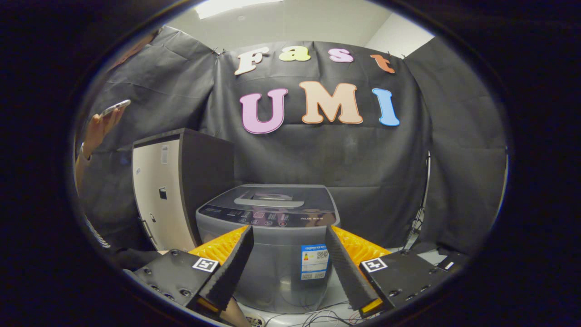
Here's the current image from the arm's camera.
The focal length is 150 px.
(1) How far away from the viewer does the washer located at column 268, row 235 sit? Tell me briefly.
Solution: That's 28.5 cm.
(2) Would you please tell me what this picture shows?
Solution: A wide, round fisheye view from a gripper shows a grey top-loading washing machine in front of a black curtain decorated with colourful letters.
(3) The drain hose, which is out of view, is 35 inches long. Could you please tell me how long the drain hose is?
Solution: 35 inches
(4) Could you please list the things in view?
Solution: There are a grey washing machine, a tall cabinet-like unit, black curtains, colourful letters, a hand holding a phone-like object, and two gripper fingers with black-and-white markers.
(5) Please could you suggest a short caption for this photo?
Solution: Gripper facing a washing machine
